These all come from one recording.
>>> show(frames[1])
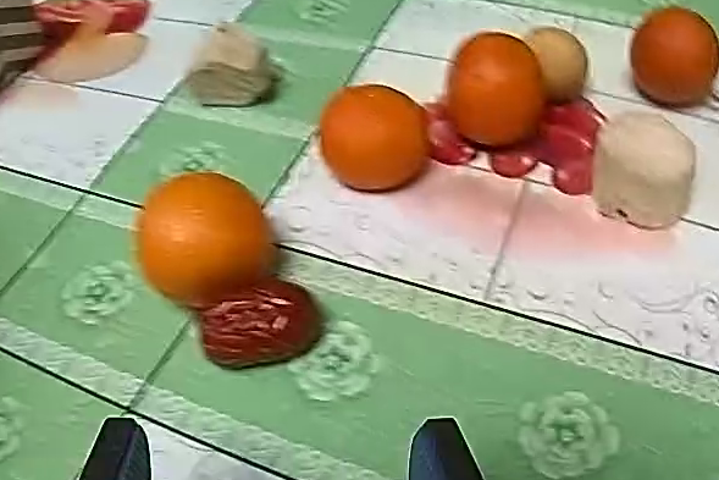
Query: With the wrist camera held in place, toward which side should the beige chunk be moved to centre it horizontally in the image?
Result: left
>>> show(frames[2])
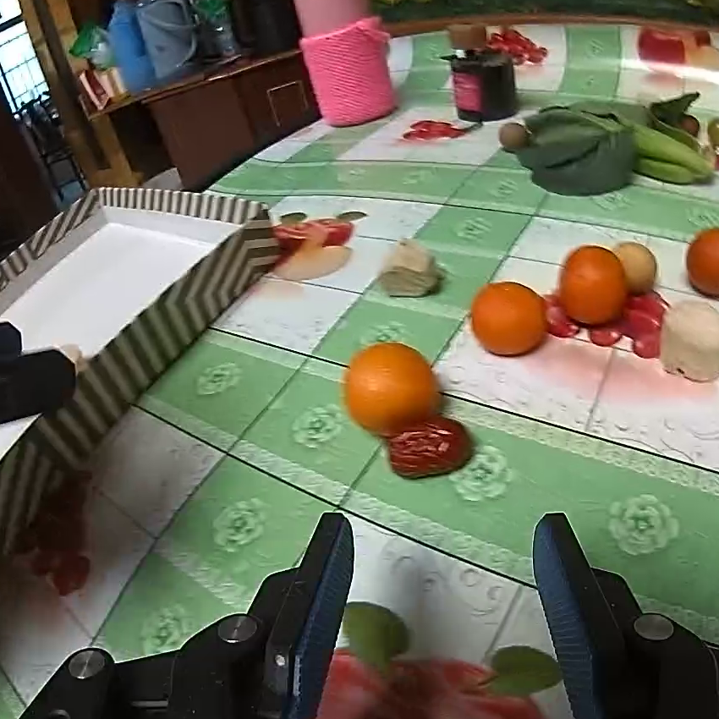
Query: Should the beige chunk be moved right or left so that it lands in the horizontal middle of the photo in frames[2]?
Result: left
